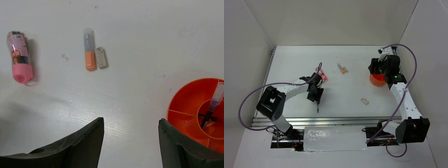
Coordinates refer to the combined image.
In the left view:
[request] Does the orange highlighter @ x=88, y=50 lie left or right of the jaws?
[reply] left
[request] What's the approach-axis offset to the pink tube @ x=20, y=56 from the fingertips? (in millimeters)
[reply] 258 millimeters
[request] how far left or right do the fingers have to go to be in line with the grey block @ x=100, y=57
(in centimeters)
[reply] left 8.6 centimeters
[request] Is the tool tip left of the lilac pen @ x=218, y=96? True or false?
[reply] true
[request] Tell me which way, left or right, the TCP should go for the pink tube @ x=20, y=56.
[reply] left
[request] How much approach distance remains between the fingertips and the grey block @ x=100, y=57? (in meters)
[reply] 0.264 meters
